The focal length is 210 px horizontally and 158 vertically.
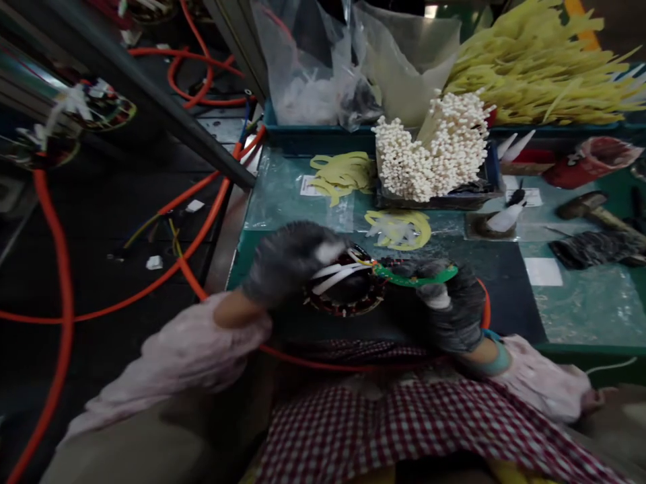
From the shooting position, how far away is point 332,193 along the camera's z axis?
1.329 ft

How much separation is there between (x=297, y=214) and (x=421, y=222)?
23.1 centimetres

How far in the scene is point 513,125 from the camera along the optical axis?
0.302 meters

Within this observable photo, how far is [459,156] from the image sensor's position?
0.248 meters

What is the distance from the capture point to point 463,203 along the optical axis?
13.55 inches

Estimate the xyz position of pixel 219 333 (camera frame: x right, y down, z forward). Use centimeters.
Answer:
(-10.6, 12.6, 23.3)

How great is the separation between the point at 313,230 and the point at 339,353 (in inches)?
13.09

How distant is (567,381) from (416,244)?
26.6 cm

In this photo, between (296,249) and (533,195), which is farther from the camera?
(533,195)

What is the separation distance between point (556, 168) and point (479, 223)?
19.5 centimetres

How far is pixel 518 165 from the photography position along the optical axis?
346 millimetres

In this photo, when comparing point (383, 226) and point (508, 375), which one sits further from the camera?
point (383, 226)

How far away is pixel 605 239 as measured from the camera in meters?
0.282

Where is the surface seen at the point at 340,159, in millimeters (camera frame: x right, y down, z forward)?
(38, -223, 428)

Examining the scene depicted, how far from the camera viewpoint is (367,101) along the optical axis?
1.012 ft

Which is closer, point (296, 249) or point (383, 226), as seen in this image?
point (296, 249)

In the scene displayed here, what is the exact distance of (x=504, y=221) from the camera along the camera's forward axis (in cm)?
31.1

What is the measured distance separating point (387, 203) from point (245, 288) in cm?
29.1

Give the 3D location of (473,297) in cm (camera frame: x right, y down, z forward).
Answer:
(14.7, 7.3, 18.9)

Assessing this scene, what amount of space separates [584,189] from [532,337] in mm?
377

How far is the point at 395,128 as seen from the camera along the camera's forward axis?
26.4 cm
